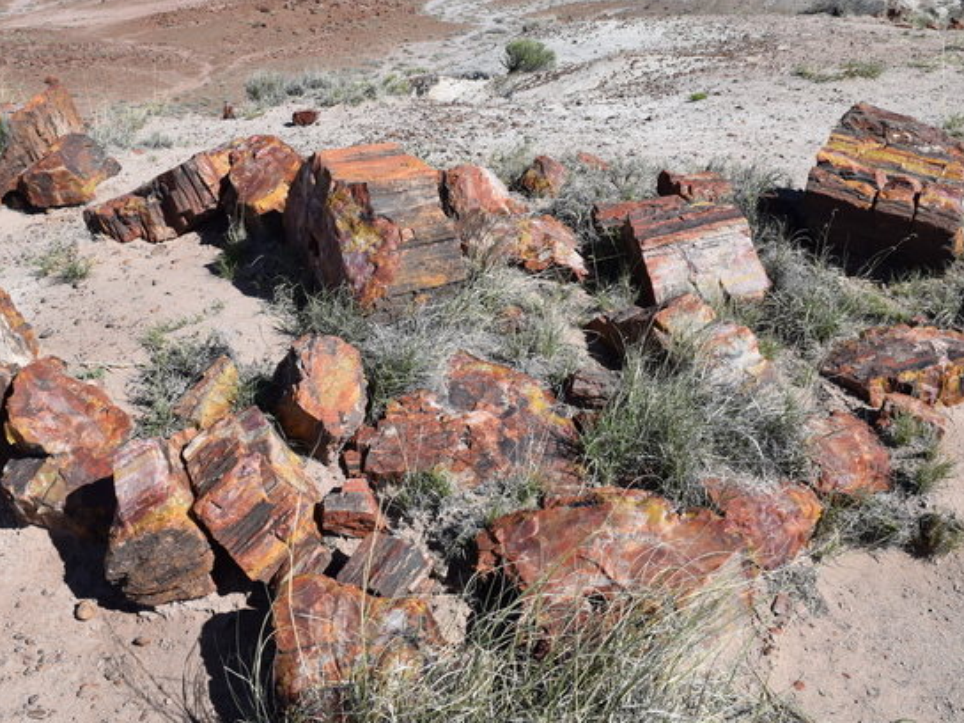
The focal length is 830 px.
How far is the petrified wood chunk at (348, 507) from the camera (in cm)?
360.4
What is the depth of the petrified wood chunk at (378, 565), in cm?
329.1
